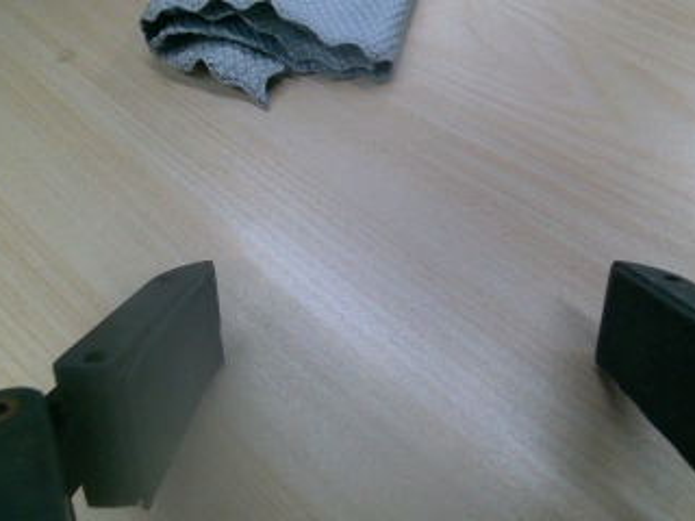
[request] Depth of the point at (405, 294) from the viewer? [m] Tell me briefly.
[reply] From the lens, the point at (405, 294) is about 0.108 meters away.
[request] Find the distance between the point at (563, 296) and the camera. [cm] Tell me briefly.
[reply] The point at (563, 296) lies at roughly 10.5 centimeters from the camera.
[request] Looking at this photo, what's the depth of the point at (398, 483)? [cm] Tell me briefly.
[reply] Seen from the camera, the point at (398, 483) lies at a depth of 8.9 centimeters.
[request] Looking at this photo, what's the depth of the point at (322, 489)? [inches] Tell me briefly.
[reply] The camera is separated from the point at (322, 489) by 3.5 inches.
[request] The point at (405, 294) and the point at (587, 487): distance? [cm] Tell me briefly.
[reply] The real-world distance between the point at (405, 294) and the point at (587, 487) is approximately 5.2 centimeters.
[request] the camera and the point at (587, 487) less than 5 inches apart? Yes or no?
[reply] yes
